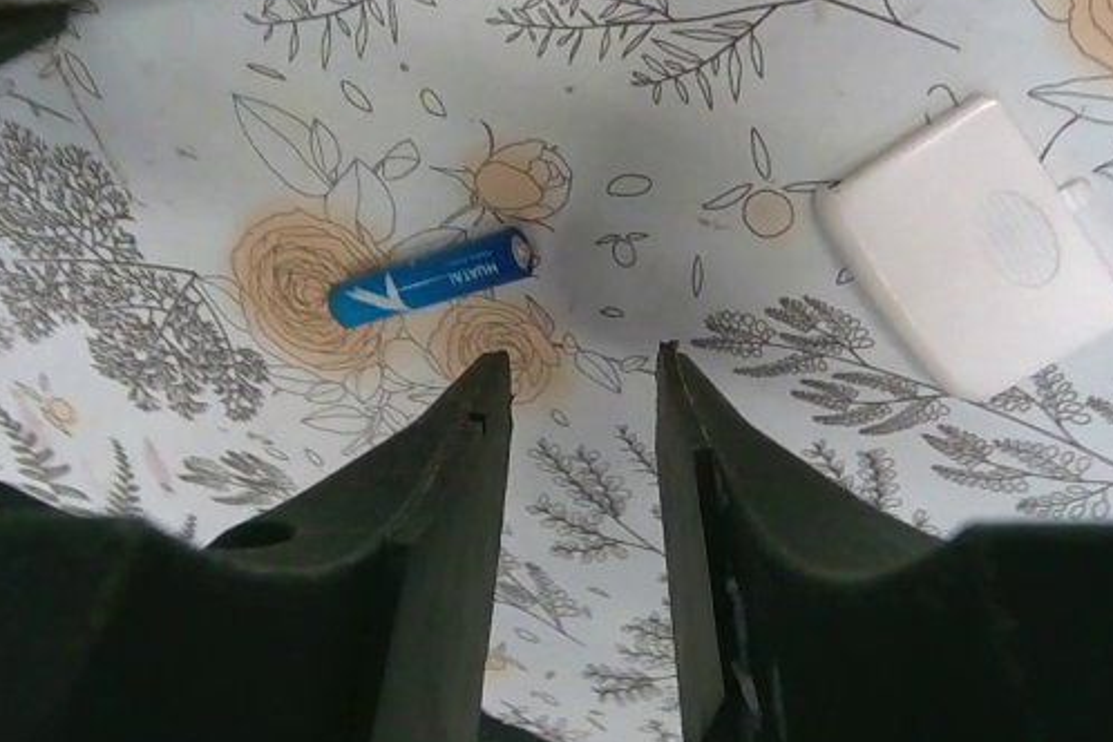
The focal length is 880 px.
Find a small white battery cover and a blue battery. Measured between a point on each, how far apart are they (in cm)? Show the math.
Small white battery cover: pixel (955, 229), depth ≈ 14.7 cm
Blue battery: pixel (497, 260), depth ≈ 16.9 cm
Offset across the image ≈ 7.9 cm
Depth offset = 16.9 - 14.7 = 2.2 cm
Distance = √(offset across the image² + depth offset²) = √(7.9² + 2.2²) = 8.2 cm
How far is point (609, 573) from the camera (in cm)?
20.7
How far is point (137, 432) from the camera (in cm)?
22.2
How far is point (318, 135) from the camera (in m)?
0.172
